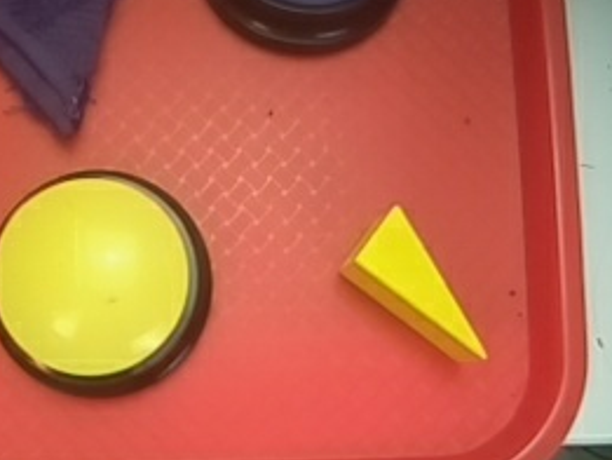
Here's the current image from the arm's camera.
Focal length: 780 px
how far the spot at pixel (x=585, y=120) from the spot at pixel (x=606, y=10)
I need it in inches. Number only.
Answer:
2.1
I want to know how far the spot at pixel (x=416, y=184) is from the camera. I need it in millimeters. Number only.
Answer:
330
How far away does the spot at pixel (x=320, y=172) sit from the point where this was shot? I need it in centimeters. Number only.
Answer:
32.5
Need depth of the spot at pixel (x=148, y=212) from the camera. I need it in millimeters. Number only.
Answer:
281
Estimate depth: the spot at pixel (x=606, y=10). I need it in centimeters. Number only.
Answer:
36.5
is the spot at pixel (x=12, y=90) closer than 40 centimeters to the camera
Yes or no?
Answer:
yes
